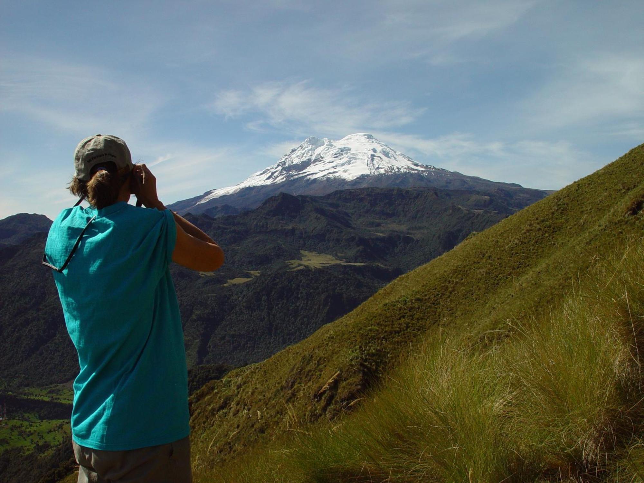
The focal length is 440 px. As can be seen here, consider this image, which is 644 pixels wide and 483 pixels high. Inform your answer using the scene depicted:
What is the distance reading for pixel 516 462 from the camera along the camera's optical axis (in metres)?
3.18

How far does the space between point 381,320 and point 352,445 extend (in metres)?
11.9

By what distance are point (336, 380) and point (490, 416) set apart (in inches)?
349

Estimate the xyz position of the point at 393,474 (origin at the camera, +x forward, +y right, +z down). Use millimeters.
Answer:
(3457, 556, 1826)

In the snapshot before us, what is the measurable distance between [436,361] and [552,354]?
39.0 inches

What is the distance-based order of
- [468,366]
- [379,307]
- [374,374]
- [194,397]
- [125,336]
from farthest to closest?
[194,397] → [379,307] → [374,374] → [468,366] → [125,336]

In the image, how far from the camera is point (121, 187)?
8.62ft

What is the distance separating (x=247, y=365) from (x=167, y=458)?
72.1 feet

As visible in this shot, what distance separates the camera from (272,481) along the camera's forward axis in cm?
375

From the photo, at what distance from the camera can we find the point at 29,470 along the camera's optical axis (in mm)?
63469

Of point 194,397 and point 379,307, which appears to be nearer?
point 379,307

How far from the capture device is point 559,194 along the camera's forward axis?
21641mm

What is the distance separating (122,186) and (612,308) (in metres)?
4.03

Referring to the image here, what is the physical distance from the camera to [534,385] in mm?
3701

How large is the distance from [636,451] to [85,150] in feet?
13.3

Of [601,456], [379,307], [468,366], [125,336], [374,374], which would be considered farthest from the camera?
[379,307]

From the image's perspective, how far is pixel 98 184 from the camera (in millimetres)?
2475

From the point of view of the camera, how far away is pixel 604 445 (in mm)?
3258

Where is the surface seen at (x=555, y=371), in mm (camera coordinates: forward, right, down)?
(3615, 1909, 1066)

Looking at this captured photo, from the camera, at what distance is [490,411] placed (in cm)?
344

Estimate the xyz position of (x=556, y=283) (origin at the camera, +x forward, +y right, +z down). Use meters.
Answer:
(13.22, 7.03, 1.25)

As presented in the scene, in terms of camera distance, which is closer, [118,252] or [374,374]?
[118,252]

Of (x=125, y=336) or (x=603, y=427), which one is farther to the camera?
(x=603, y=427)
